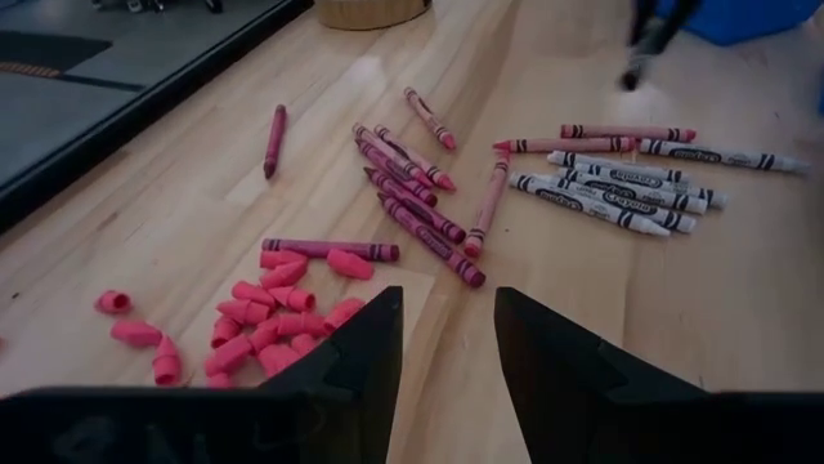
- lens-to-dark red crayons located at [412, 193] distance: 262 mm
- left or right from the gripper to the dark red crayons located at [412, 193]: left
